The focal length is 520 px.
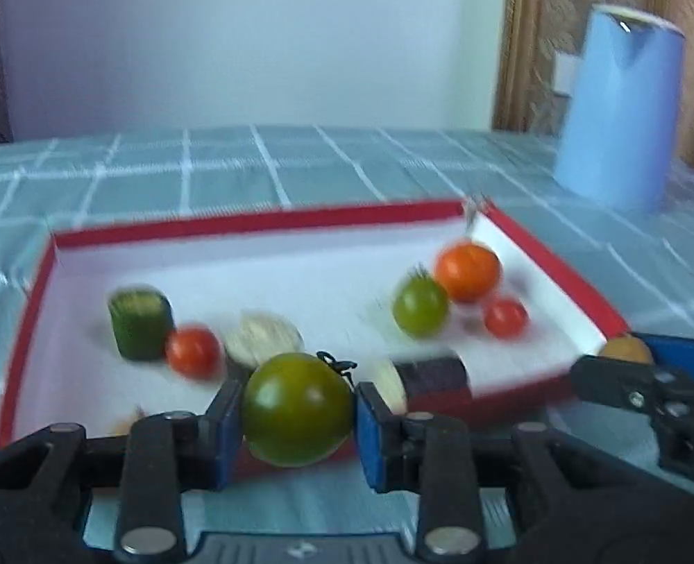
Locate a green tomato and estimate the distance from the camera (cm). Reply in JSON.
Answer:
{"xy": [297, 409], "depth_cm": 13.6}

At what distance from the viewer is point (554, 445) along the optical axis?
0.090m

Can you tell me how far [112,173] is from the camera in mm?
487

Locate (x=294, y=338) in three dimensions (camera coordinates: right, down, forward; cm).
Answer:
(-2.3, 2.5, 23.0)

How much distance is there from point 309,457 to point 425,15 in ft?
3.695

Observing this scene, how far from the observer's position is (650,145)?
0.508m

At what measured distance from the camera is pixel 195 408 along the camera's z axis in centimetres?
23.0

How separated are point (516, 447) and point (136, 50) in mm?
1244

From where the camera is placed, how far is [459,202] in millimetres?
400

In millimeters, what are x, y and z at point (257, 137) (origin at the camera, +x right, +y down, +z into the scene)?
(-110, -180, 623)

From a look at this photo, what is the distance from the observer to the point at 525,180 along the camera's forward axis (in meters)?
0.584

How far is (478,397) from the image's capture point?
21.2cm

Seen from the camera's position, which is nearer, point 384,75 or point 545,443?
point 545,443

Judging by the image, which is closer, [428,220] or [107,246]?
[107,246]

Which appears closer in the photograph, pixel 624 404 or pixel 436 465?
pixel 436 465

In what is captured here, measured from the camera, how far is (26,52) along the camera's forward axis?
3.383ft

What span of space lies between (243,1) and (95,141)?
2.078 ft

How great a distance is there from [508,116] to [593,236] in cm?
67.5
